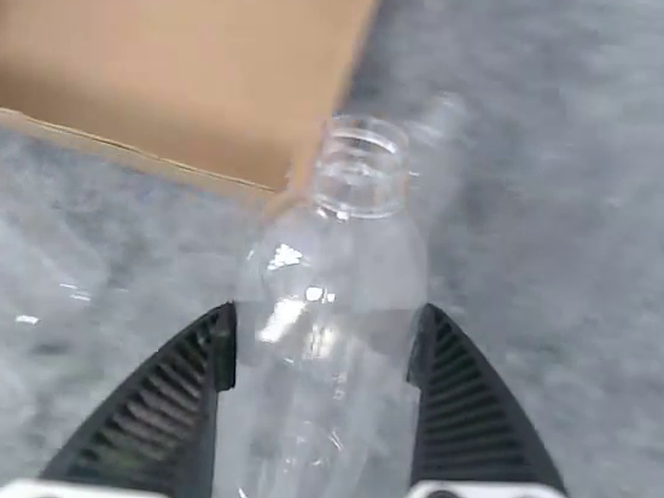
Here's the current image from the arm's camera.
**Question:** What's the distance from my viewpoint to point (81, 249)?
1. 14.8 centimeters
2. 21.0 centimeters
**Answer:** 2

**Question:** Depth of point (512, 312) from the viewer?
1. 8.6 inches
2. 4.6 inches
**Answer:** 1

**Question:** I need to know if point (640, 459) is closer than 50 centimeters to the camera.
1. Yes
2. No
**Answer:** 1

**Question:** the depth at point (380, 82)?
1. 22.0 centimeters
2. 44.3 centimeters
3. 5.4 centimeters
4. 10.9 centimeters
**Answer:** 1

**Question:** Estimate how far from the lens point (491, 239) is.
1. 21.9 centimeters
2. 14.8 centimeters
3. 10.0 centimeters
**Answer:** 1

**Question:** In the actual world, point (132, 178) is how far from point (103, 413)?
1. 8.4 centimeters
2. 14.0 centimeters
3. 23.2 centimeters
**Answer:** 2

